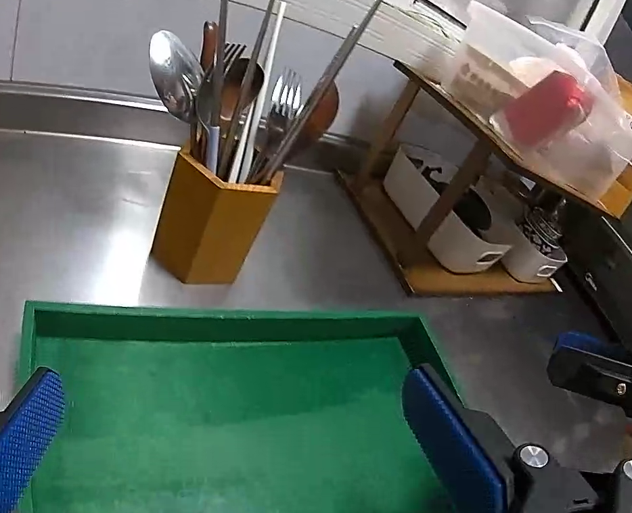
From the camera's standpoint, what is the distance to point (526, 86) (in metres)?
0.407

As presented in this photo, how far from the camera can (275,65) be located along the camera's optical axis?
0.464 metres

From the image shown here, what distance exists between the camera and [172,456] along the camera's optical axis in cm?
21.5

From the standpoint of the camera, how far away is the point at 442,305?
490 millimetres

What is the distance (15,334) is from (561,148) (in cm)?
57.1

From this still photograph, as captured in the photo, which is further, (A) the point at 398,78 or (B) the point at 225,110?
(A) the point at 398,78

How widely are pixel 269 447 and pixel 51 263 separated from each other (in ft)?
0.701

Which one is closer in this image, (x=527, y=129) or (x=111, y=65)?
(x=111, y=65)

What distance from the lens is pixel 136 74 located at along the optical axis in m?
0.403

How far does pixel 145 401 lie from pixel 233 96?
0.234m

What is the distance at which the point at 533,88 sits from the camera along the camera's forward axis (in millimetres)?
394

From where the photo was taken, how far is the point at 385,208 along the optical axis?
0.580 meters

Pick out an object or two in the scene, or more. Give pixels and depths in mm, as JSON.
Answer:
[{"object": "wooden utensil holder", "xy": [217, 228], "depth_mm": 299}, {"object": "wooden shelf", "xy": [448, 201], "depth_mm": 432}, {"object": "green tray", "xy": [222, 322], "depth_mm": 274}]

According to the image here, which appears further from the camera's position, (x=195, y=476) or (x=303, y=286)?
(x=303, y=286)

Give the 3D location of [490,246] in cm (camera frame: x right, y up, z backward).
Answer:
(22.8, 1.3, -50.9)

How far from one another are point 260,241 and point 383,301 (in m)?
0.145

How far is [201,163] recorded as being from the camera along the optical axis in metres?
0.285

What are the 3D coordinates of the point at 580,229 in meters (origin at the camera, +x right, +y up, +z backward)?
(0.535, 0.051, -0.709)
